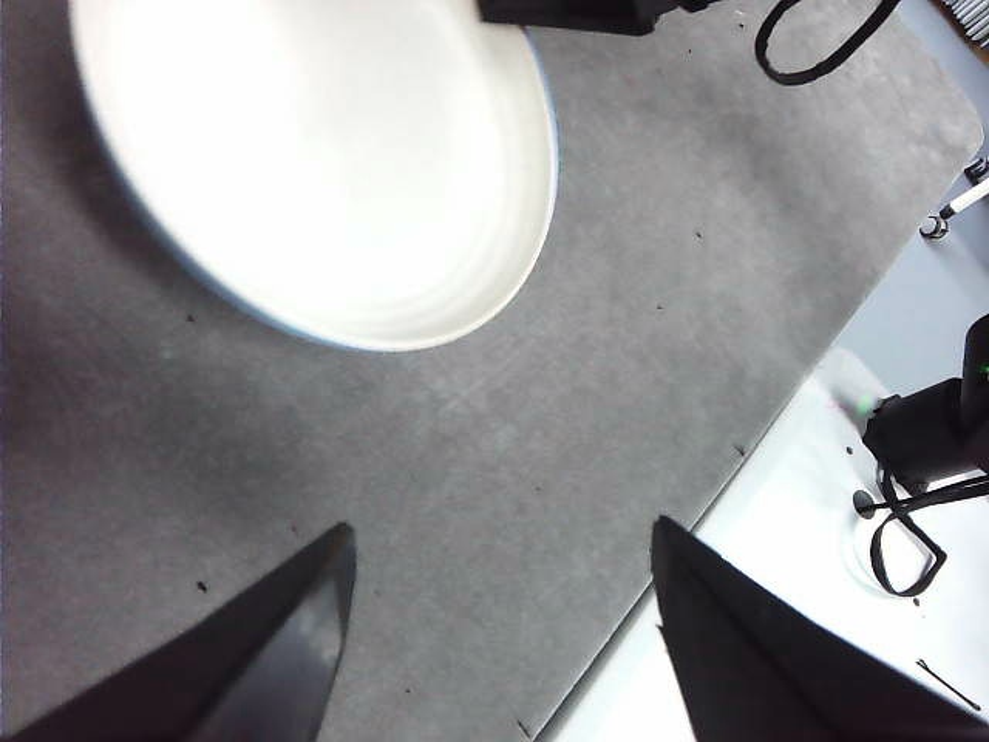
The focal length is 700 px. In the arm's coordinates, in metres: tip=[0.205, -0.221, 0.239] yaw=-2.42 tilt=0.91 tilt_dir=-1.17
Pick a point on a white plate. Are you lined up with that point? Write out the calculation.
White plate: pixel (345, 158)
Where the gripper would land if lowered straight down: (317, 664)
Error right in the image: about -0.026 m (as if seen from straight overhead; perspective puts the point's pixel right of the landing spot)
Error up in the image: about 0.204 m
Image right, in the arm's axes = (cos(yaw), sin(yaw)) = (cos(-2.42), sin(-2.42)) = (-0.751, -0.661)
Image up, in the arm's axes = (-sin(yaw), cos(yaw)) = (0.661, -0.751)
Move = error right * image right + error up * image up = -0.026 * (-0.751, -0.661) + 0.204 * (0.661, -0.751) = (0.154, -0.136) m
Goal = tip + move = (0.205, -0.221) + (0.154, -0.136) = (0.359, -0.357) m
Length of the move = sqrt(0.154^2 + (-0.136)^2) = 0.205 m
Lined up (within 0.02 m)? 0.205 >= 0.02, so no
